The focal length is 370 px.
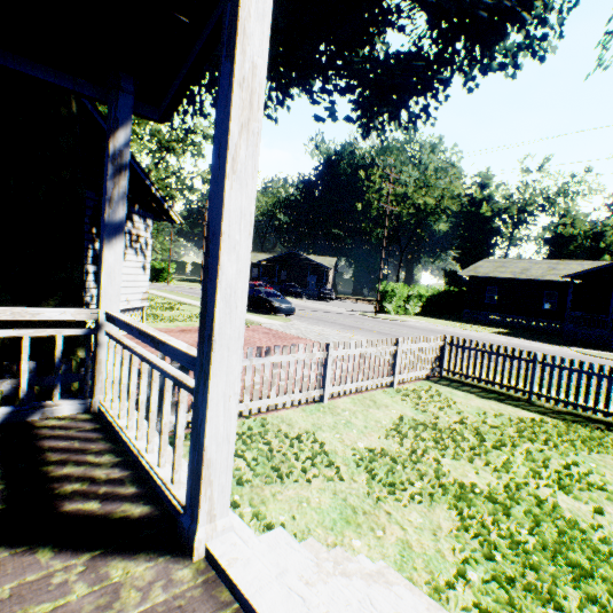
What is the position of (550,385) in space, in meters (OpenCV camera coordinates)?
(6.12, 1.98, 8.95)

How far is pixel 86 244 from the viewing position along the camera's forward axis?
10763 millimetres

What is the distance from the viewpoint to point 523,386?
9.43 meters

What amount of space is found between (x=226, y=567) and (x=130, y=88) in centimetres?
427

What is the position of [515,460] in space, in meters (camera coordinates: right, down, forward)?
(3.32, 2.44, 5.72)

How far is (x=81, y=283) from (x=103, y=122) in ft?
22.3

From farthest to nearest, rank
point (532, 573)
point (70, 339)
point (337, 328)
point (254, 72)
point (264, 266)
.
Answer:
point (264, 266) → point (337, 328) → point (70, 339) → point (532, 573) → point (254, 72)

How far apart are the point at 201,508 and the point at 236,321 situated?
1062 millimetres

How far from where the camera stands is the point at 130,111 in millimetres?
3855

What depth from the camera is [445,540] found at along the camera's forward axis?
151 inches

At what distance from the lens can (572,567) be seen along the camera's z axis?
3.56 m

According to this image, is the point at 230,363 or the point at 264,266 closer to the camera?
the point at 230,363

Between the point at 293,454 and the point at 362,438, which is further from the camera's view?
the point at 362,438

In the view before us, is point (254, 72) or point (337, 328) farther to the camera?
point (337, 328)

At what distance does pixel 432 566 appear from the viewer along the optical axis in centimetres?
347

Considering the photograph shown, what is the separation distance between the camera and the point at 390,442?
6131 mm

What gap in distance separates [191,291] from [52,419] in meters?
37.3

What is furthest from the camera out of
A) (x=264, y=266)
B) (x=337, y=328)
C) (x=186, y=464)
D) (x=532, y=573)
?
(x=264, y=266)

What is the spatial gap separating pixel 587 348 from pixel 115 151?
2546 cm

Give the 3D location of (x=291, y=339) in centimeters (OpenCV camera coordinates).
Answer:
(-60, 139, 1539)

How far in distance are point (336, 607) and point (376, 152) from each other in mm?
74599

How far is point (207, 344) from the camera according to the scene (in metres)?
2.06

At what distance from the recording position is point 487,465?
557cm
